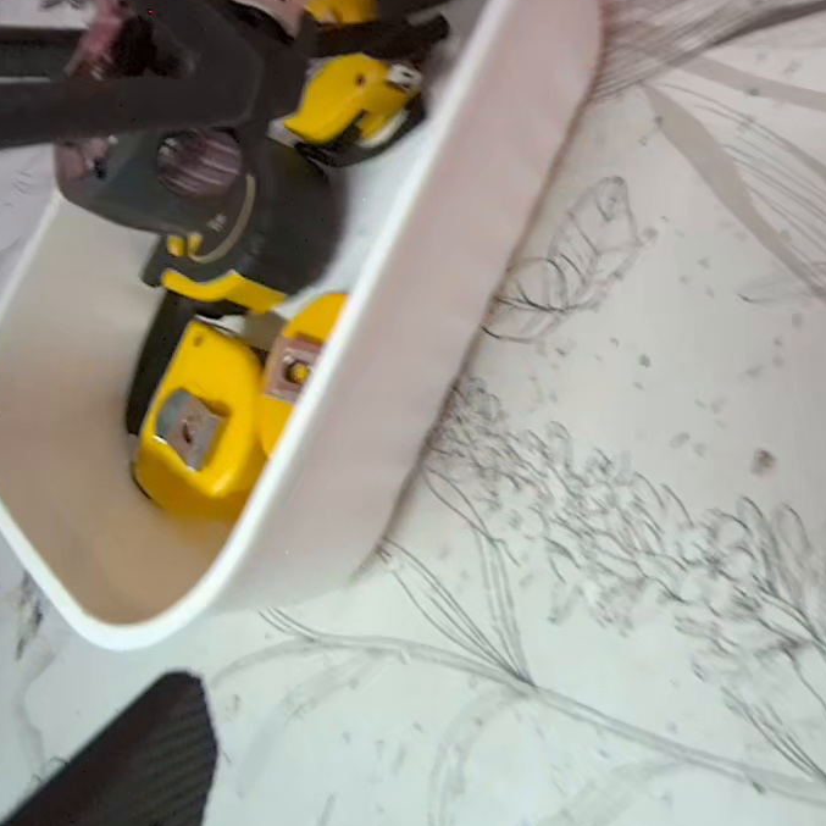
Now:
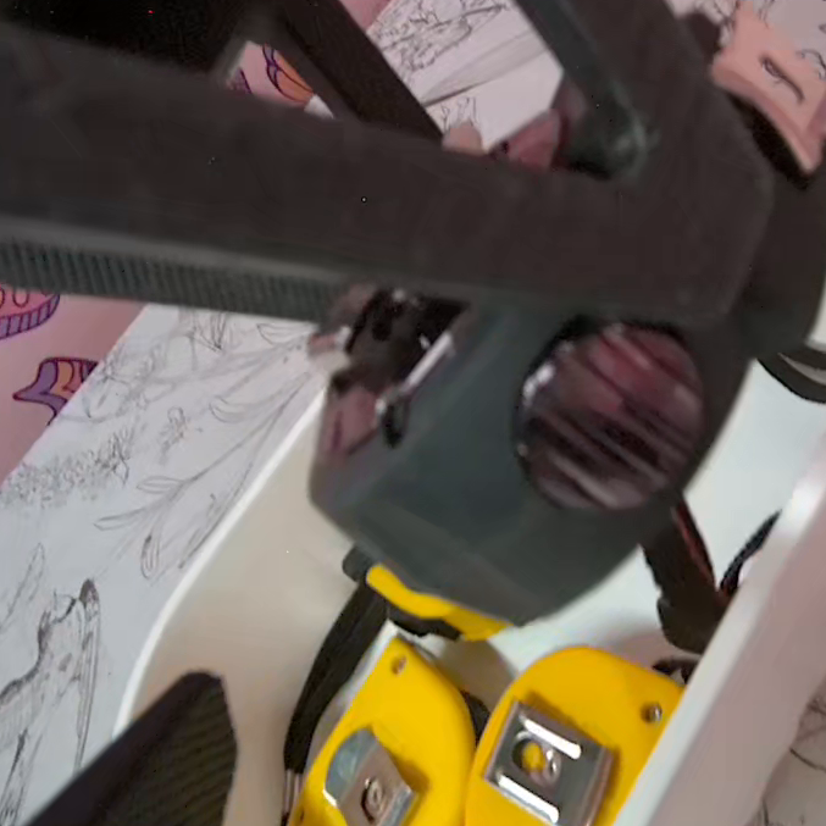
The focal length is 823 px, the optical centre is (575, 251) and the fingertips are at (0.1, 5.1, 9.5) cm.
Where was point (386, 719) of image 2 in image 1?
[194, 378]
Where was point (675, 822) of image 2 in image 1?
[363, 383]
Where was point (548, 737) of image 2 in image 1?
[307, 357]
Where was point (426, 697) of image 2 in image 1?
[223, 356]
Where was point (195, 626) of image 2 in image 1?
[17, 345]
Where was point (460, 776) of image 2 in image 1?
[253, 399]
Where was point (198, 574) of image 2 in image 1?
[7, 304]
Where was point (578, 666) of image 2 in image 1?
[326, 306]
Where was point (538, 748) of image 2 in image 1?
[303, 365]
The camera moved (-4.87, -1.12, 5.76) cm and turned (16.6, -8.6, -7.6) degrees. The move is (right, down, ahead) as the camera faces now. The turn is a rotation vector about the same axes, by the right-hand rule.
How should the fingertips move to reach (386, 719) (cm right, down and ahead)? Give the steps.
Same point in image 1: (194, 378)
Lens distortion: small, but non-square pixels can throw off triangulation
Depth ≈ 23.3 cm
Right of the camera ≈ -5.4 cm
Down from the camera ≈ 12.4 cm
Offset = (right, down, depth) - fingertips = (-5.4, 12.4, 23.3) - (0.1, 5.1, 9.5) = (-5.5, 7.3, 13.8) cm
Would the fingertips close on that exact spot? no
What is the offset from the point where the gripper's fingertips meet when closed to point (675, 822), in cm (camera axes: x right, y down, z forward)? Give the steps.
Same point in image 1: (363, 383)
Lens distortion: small
Corrected for the turn = (363, 383) rotated by (-16.6, 8.6, 7.6) degrees = (446, 615)
Shift in x = 446 - 675 = -229 px
Pixels from centre = 446 - 575 = -129 px
Depth = (focal length × move right - pixels from centre × move ahead) / shift = (823 × (-4.87) - (-129) × 5.76) / (-229) = (-4008.01 - (-743.04)) / (-229) = -3264.97 / (-229) = 14.3 cm
Right of the camera ≈ 1.7 cm
Down from the camera ≈ 9.3 cm
Offset = (right, down, depth) - fingertips = (1.7, 9.3, 14.3) - (0.1, 5.1, 9.5) = (1.6, 4.2, 4.8) cm
Would the fingertips close on that exact spot? no
